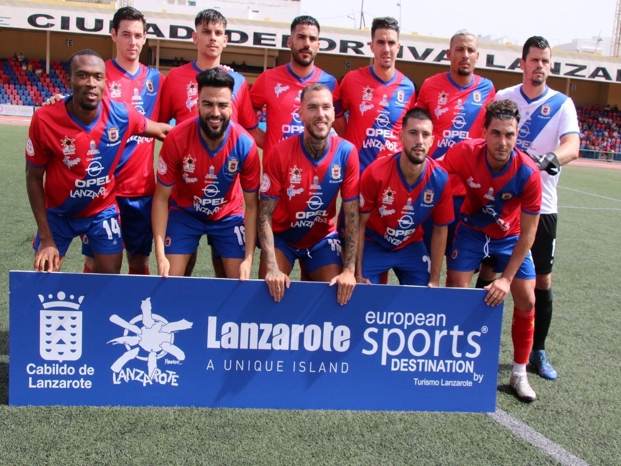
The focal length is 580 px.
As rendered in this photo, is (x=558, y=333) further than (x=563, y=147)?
Yes

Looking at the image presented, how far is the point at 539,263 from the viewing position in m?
4.21

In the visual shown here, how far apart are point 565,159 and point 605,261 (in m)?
4.18

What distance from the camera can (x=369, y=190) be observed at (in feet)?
12.6

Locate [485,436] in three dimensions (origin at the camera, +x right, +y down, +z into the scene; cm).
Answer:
(99, 115, 325)

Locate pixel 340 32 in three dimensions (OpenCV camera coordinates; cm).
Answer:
(167, -1134, 3251)

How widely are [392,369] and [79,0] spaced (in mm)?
61643

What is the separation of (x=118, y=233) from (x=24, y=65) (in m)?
36.3

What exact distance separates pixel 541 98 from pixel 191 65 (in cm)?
264

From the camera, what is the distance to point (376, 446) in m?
3.09

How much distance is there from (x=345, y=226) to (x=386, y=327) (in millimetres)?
724

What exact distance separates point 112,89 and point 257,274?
2640 mm

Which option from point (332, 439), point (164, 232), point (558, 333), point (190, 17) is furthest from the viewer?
point (190, 17)

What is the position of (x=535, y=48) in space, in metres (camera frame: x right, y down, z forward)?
(1.63, -1.34, 4.17)

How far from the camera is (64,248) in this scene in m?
4.00

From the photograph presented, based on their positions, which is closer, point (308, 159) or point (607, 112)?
point (308, 159)

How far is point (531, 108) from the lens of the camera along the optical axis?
425cm

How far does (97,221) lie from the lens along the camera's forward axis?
3918 millimetres

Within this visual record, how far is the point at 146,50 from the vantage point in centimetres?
3629

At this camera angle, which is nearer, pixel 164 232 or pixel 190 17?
pixel 164 232

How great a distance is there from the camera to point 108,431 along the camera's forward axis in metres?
3.08

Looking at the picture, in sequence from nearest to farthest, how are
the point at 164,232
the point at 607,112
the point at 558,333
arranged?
the point at 164,232, the point at 558,333, the point at 607,112

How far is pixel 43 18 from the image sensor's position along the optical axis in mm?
31545
